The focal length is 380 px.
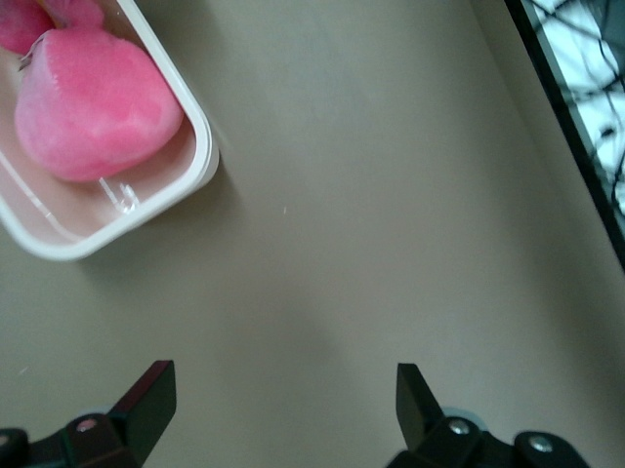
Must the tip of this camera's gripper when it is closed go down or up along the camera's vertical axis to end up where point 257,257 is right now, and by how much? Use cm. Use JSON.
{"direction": "up", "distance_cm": 2.8}

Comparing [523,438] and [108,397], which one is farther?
[108,397]

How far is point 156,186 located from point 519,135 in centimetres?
50.3

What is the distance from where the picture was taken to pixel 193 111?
0.38 metres

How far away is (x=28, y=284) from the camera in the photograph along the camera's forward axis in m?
0.54

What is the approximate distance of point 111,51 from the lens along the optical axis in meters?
0.40

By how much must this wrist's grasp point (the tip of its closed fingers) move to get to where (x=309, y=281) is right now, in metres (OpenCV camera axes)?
(0.003, 0.005, 0.369)

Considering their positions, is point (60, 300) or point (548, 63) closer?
point (548, 63)

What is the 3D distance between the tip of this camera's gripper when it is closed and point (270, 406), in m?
0.43

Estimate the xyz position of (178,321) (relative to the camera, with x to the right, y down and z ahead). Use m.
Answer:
(-0.195, 0.123, 0.538)

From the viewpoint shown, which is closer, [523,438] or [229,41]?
[523,438]

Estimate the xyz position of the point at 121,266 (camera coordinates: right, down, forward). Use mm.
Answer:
(-274, 44, 533)

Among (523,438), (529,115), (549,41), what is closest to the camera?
(523,438)

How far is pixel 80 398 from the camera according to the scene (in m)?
0.55

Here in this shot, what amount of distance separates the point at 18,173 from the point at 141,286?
20.1 centimetres

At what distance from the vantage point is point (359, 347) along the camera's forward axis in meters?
0.54

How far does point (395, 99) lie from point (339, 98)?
76 millimetres

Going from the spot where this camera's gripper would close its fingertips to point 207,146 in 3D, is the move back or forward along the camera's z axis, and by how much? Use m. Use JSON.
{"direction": "forward", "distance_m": 0.210}

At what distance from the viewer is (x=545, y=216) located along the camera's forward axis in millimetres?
524

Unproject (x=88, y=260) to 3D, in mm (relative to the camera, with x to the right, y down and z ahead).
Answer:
(-321, 36, 532)

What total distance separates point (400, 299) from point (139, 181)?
39.9 centimetres

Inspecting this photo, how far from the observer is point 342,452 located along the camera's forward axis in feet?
1.80

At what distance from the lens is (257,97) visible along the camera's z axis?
51.5 cm

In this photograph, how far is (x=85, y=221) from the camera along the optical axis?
0.49 m

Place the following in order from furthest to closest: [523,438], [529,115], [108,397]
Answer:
1. [108,397]
2. [529,115]
3. [523,438]

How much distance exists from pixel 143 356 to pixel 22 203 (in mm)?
259

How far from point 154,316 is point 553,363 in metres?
0.58
